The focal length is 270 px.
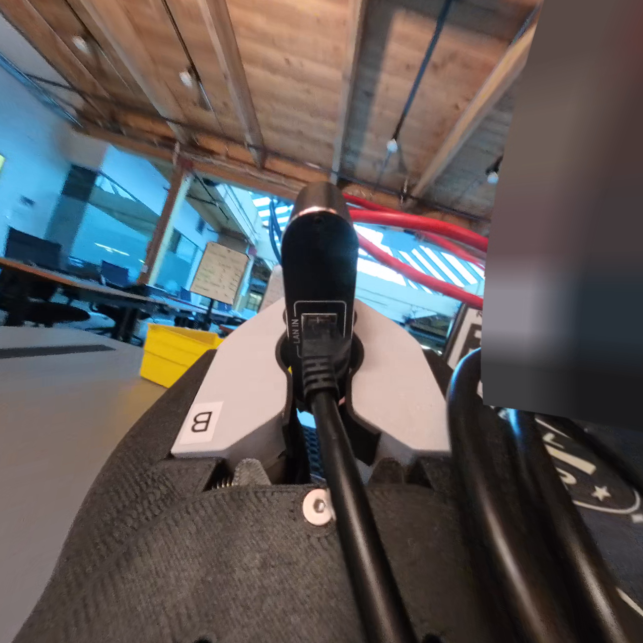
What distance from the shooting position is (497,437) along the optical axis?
0.212 ft

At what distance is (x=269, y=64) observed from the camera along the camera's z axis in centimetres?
285.2

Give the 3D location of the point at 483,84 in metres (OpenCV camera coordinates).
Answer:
(1.431, -2.087, 2.379)

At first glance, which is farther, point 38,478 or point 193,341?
point 193,341

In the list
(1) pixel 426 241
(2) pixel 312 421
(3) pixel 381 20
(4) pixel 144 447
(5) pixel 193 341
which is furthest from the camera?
(1) pixel 426 241

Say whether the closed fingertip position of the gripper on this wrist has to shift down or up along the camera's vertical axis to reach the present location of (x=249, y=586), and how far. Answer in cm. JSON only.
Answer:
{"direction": "down", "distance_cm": 5.0}

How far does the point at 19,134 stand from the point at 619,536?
247.64 inches

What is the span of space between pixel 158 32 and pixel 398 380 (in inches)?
178.31

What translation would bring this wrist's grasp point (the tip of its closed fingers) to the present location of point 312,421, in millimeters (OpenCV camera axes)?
(-16, 203, 381)

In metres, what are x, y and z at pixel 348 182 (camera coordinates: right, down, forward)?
(0.438, -2.297, 4.443)

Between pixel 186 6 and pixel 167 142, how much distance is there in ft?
7.312

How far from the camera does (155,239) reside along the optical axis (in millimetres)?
4319

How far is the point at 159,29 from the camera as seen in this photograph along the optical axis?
283.7cm

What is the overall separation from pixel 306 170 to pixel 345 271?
5.034 metres

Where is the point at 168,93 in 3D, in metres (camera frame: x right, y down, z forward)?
(-2.045, -3.047, 3.601)

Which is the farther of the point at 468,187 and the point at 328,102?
the point at 468,187

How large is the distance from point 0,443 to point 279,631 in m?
0.348

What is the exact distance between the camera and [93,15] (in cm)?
256.1

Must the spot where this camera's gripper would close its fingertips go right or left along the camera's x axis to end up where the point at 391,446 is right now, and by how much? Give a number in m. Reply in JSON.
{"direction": "right", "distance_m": 0.017}

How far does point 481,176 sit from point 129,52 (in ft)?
14.061

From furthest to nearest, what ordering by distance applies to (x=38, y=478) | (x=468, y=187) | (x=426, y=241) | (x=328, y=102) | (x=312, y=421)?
(x=426, y=241)
(x=468, y=187)
(x=328, y=102)
(x=312, y=421)
(x=38, y=478)

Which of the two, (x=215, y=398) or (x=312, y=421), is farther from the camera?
(x=312, y=421)

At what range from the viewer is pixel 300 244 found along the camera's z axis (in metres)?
0.073

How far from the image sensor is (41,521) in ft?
0.589

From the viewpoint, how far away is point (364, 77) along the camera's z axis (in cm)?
266.8

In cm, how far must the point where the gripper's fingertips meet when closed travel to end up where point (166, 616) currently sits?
11.9

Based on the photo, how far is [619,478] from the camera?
0.200 m
